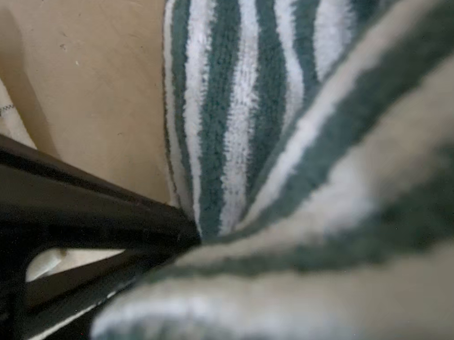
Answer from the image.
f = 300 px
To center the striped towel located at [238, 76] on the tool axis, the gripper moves 0.001m to the right and 0.067m up.
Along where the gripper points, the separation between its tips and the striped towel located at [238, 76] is 0.021m.
